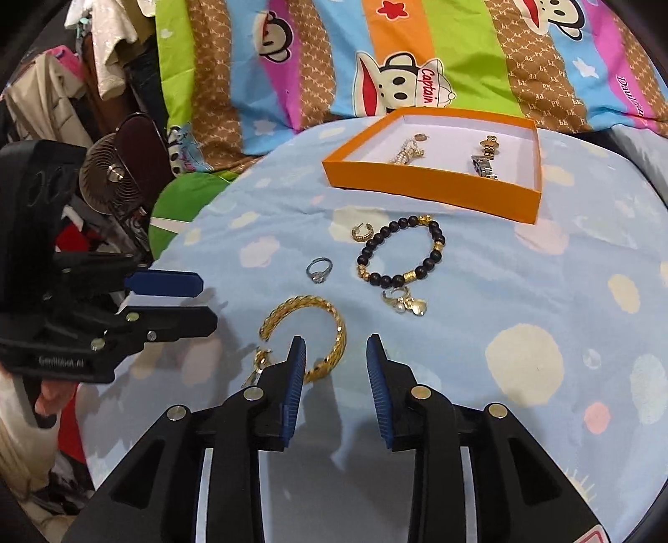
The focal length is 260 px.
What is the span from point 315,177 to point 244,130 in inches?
17.01

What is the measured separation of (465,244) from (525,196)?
61 mm

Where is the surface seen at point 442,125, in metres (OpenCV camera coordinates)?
(0.156, -0.229, 0.306)

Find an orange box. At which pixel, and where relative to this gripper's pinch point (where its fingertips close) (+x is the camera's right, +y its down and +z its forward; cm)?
(426, 184), offset (7.4, -11.6, 6.4)

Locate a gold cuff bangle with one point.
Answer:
[308,334]

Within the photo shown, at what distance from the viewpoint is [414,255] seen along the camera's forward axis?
0.171 m

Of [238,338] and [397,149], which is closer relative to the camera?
[238,338]

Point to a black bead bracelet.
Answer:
[401, 259]

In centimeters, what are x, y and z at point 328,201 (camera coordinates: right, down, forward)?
(-0.7, -7.9, 24.9)

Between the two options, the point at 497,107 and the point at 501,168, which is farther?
the point at 497,107

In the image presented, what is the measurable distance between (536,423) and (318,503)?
0.112m

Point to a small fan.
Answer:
(110, 176)

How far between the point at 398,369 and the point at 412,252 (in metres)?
0.102

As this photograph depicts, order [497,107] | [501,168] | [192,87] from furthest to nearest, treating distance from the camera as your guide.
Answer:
[192,87] → [497,107] → [501,168]

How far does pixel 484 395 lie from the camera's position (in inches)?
3.97

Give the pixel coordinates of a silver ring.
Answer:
(319, 270)

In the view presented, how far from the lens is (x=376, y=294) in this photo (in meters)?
0.161

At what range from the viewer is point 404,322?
142mm

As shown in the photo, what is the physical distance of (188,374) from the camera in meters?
0.165

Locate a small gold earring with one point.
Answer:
(260, 361)

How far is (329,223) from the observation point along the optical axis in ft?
0.738

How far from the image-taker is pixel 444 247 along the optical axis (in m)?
0.166

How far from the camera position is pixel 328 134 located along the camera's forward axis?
15.76 inches
